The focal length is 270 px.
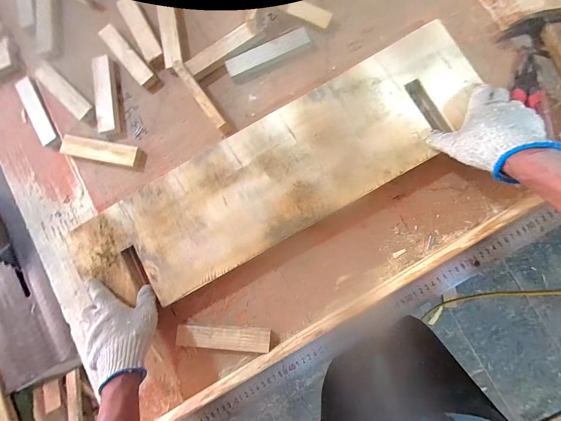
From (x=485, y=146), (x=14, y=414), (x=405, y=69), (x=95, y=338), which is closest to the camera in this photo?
(x=485, y=146)

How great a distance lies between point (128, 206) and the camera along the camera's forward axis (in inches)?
18.11

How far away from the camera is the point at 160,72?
516mm

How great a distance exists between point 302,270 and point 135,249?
0.949ft

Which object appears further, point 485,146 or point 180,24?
point 180,24

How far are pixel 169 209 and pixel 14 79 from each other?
1.467ft

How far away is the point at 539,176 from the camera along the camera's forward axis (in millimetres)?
298

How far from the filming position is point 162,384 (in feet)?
1.537

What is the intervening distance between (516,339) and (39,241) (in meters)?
0.806

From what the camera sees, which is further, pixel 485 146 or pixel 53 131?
pixel 53 131

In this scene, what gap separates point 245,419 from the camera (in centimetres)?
121.5

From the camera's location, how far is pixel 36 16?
1.829ft

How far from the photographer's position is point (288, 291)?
0.458 m

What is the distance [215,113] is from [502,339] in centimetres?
54.3

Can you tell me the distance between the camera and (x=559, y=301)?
32.3cm

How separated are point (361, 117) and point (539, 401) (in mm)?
430

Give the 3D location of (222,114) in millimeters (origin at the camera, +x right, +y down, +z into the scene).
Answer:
(-109, -181, 500)

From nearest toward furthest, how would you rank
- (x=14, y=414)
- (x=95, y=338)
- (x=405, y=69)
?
1. (x=95, y=338)
2. (x=405, y=69)
3. (x=14, y=414)

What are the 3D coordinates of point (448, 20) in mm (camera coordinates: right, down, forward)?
(298, -336, 473)

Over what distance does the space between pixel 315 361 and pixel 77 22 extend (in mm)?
787

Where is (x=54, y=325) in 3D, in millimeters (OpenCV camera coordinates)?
(-433, 220, 513)

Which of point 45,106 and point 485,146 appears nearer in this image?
point 485,146

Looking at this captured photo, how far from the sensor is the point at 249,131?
1.480ft
